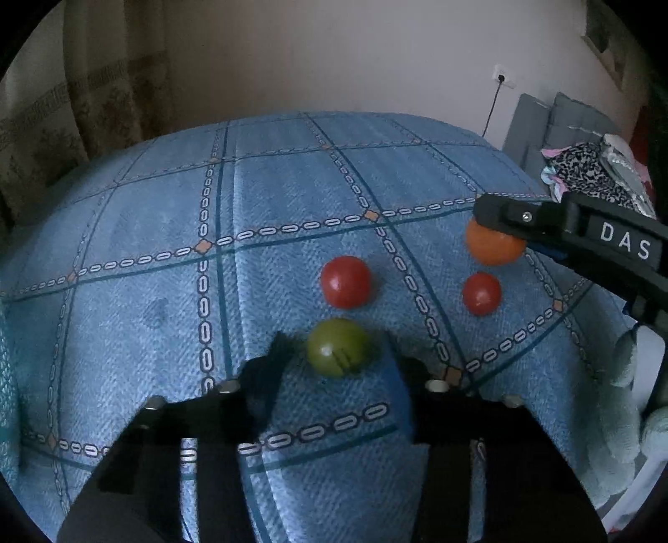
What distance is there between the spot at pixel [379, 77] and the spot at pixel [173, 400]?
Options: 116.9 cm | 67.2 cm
116.9 cm

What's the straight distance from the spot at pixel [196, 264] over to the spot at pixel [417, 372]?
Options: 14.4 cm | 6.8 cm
14.4 cm

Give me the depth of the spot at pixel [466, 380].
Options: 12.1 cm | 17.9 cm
12.1 cm

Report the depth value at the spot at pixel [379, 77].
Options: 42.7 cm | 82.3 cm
82.3 cm

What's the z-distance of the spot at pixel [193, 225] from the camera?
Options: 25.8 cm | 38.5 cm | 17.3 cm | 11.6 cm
17.3 cm

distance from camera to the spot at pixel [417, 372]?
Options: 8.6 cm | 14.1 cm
8.6 cm

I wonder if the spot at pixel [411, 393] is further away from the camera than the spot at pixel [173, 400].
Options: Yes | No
No

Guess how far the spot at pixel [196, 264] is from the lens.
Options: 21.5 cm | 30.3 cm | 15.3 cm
15.3 cm

